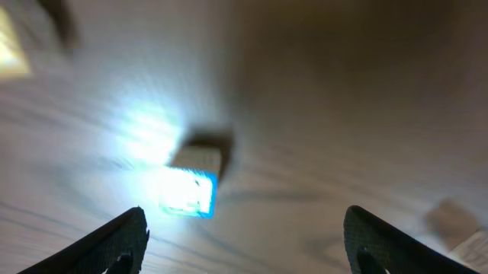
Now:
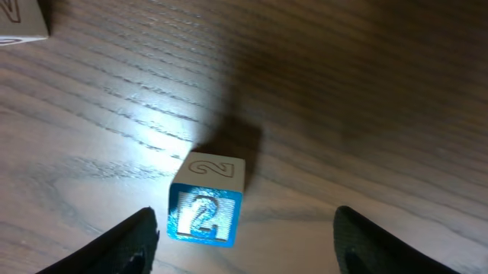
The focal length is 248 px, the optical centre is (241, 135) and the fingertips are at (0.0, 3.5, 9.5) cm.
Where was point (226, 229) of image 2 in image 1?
[207, 204]
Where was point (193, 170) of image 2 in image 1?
[181, 160]
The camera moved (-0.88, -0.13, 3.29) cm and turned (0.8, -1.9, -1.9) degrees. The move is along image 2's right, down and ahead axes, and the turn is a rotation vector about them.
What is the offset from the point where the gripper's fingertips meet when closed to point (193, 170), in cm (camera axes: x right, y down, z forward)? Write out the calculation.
In image 1: (181, 160)
Lens distortion: small
Without the rotation = (181, 160) rotated by (-0.8, 1.9, 1.9) degrees = (189, 161)
Shift in y = 161 - 170 = -9 px, too small to triangulate
Estimated depth: about 10.9 cm
Right of the camera = (x - centre x) * depth / focal length = (193 - 241) * 10.9 / 248 = -2.1 cm
Down from the camera = (y - centre y) * depth / focal length = (170 - 135) * 10.9 / 248 = 1.5 cm
Offset = (right, down, depth) - fingertips = (-2.1, 1.5, 10.9) - (0.0, 3.5, 9.5) = (-2.1, -2.0, 1.4) cm
Is that point where the fingertips would close? no
